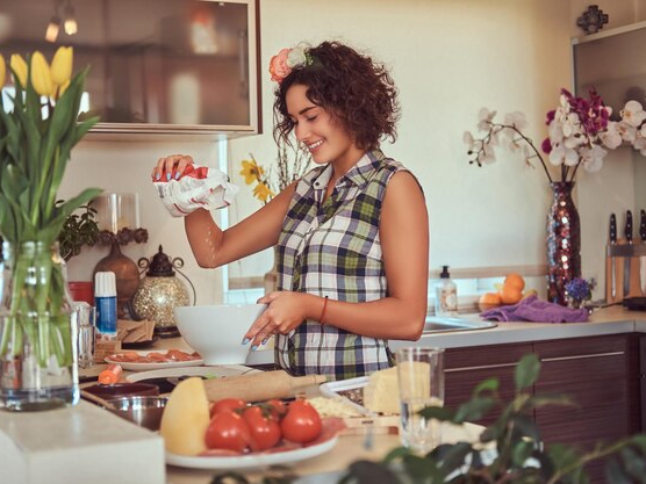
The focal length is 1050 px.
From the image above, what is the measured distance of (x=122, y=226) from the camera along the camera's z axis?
142 inches

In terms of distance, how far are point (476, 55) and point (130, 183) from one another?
1.58 metres

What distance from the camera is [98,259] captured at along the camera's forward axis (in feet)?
11.9

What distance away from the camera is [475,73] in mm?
4339

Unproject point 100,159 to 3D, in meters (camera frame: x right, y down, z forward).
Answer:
(-0.77, -0.29, 3.63)

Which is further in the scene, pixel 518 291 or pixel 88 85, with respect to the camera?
pixel 518 291

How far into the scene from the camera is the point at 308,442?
4.52 ft

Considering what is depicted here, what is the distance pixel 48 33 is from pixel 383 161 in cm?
136

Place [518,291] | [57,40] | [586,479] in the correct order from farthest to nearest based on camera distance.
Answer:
1. [518,291]
2. [57,40]
3. [586,479]

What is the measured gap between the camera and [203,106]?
345 cm

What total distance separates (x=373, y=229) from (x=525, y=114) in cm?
232

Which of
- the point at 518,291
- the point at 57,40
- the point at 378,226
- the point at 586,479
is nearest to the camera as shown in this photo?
the point at 586,479

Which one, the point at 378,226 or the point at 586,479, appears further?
the point at 378,226

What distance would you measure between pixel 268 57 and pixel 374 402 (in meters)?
2.50

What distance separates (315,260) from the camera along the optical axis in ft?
7.68

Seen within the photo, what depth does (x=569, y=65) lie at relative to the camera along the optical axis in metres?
4.51

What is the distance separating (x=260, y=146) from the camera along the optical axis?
3.90 metres

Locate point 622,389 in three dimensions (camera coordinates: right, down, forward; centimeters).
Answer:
(106, 52, 370)

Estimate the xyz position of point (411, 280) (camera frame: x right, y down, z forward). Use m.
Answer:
(0.19, 0.08, 2.24)

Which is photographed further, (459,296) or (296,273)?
(459,296)

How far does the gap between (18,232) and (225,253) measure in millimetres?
1223

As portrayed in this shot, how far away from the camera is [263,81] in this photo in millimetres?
3902

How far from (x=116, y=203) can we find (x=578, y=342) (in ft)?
5.49
